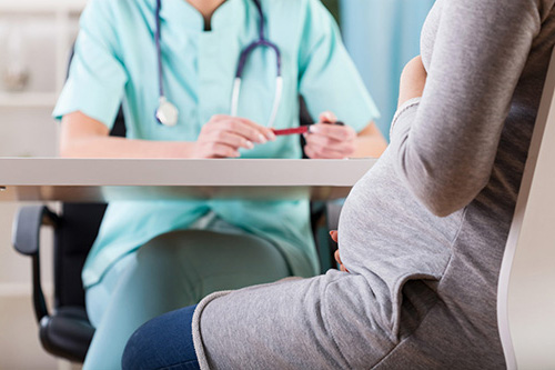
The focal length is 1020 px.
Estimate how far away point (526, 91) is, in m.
1.153
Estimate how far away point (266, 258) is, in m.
1.720
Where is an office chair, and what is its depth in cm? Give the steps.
Location: (76, 250)
Edges: (33, 279), (340, 203)
Span in pixels = √((340 − 33)² + (279 − 203)²) = 316 px
Physical span ≈ 61.9 cm
Distance = focal length × physical span / span in pixels = 1020 × 61.9 / 316 = 199.8 cm
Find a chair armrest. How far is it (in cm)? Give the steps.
Location: (32, 246)
Edges: (31, 206), (39, 321)
Span in pixels = √((39 − 31)² + (321 − 206)²) = 115 px
Physical span ≈ 21.8 cm
Distance = focal length × physical span / span in pixels = 1020 × 21.8 / 115 = 193.4 cm
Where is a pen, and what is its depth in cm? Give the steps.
Location: (299, 129)
Edges: (274, 133), (344, 123)
Span in pixels = √((344 − 274)² + (133 − 123)²) = 71 px
Physical span ≈ 11.7 cm
Distance = focal length × physical span / span in pixels = 1020 × 11.7 / 71 = 168.1 cm
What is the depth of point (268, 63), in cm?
193.3
